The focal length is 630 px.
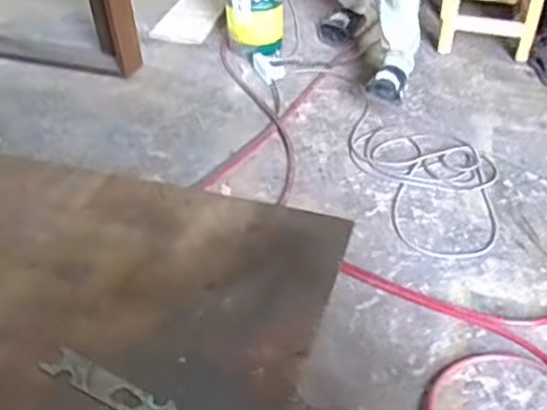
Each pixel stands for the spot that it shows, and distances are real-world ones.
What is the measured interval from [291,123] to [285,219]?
3.412ft

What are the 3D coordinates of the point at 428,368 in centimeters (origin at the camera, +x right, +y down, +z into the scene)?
(27.8, 29.3, 107.4)

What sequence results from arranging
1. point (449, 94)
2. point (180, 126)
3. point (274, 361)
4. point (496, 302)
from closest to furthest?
1. point (274, 361)
2. point (496, 302)
3. point (180, 126)
4. point (449, 94)

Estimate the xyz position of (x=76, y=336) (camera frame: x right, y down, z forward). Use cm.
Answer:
(-18.4, 12.6, 60.6)

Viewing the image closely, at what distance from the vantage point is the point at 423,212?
1.424 metres

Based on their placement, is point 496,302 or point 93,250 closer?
point 93,250

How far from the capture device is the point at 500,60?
200.5 cm

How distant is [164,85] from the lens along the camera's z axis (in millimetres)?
1855

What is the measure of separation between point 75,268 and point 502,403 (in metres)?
0.726

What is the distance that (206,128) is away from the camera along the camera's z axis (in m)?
1.701

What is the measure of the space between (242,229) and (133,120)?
1.075 m

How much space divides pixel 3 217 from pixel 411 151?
43.82 inches

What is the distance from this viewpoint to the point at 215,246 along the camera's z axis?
0.703 metres

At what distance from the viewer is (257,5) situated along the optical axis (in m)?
1.952

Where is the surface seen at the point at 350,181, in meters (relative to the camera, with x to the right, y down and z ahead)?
(0.193, -0.053, 1.544)

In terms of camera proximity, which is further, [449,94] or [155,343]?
[449,94]

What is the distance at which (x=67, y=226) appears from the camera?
2.413ft

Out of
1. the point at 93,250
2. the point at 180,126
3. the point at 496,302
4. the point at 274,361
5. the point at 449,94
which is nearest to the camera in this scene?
the point at 274,361

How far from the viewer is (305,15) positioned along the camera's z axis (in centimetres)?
224.6

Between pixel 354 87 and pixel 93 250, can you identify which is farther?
pixel 354 87

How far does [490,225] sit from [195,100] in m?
0.879

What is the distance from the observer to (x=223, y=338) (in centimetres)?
59.6

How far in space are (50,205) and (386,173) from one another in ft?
3.157
